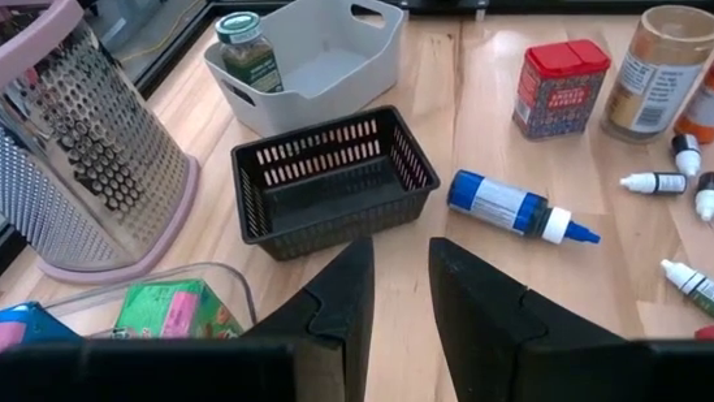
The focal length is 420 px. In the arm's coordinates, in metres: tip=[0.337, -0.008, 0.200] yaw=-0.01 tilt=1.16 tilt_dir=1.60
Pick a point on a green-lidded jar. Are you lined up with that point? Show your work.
Green-lidded jar: pixel (247, 53)
Spot straight below the gripper: below the picture
Offset right in the picture ≈ -0.139 m
Offset up in the picture ≈ 0.337 m
Picture right, in the arm's axes = (cos(yaw), sin(yaw)) = (cos(-0.01), sin(-0.01)) = (1.000, -0.010)
Picture up, in the arm's axes = (-sin(yaw), cos(yaw)) = (0.010, 1.000)
Move = offset right × picture right + offset up × picture up = -0.139 × (1.000, -0.010) + 0.337 × (0.010, 1.000) = (-0.136, 0.338) m
Goal = tip + move = (0.337, -0.008) + (-0.136, 0.338) = (0.201, 0.330) m
Length of the move = √((-0.136)² + 0.338²) = 0.364 m
Lined up (within 0.02 m)? 0.364 ≥ 0.02, so no
